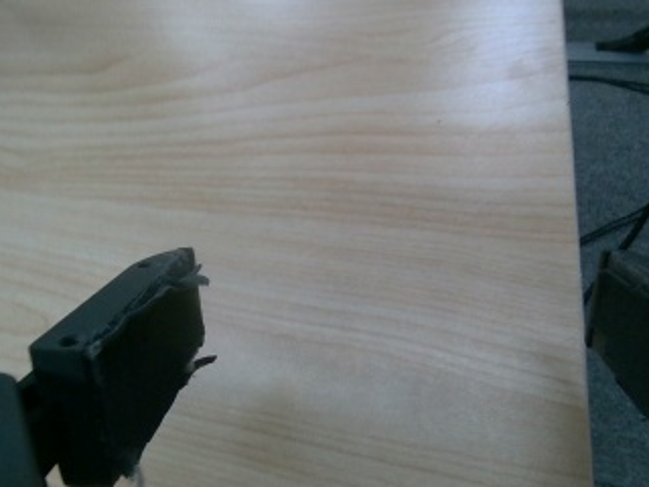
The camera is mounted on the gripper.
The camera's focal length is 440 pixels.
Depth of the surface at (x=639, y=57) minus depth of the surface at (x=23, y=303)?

97.9 cm

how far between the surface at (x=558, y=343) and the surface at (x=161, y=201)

13.2 cm

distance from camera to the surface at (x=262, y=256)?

13.7 cm

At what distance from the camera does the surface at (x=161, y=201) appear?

15.7 cm

